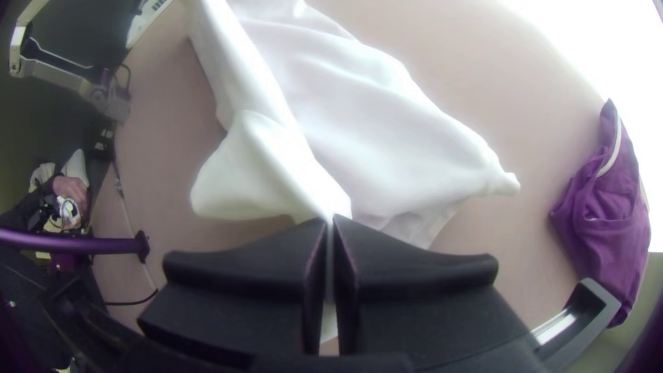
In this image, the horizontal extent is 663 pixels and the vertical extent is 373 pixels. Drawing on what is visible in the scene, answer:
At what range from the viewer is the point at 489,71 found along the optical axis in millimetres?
223

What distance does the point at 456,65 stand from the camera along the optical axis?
23.6cm

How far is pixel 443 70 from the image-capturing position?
23.9 centimetres

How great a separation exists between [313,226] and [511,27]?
1.186 ft

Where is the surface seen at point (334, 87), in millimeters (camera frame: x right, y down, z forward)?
(2, -71, 232)

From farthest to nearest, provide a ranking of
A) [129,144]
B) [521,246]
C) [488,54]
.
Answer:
1. [129,144]
2. [488,54]
3. [521,246]

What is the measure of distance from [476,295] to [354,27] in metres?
0.315

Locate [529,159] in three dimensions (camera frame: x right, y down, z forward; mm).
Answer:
(217, 1, 194)

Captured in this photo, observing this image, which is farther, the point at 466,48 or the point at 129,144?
the point at 129,144

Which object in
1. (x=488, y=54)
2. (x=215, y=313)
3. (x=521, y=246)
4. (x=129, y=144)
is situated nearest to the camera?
(x=215, y=313)

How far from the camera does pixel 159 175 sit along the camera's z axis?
12.61 inches

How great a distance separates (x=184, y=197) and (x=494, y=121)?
0.412 meters

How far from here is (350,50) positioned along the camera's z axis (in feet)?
0.788

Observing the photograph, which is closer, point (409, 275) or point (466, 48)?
point (409, 275)

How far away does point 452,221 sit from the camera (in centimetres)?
20.2

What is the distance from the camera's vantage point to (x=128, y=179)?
0.350 metres

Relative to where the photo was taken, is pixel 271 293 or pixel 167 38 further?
pixel 167 38

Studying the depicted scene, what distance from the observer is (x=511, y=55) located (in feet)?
0.717

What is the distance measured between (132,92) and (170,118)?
0.240 m

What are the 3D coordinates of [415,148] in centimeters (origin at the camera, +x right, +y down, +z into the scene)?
(7.2, -0.8, 19.8)

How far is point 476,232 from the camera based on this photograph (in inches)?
7.78

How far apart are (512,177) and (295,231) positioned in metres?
0.225

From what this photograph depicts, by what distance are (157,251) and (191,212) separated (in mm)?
122
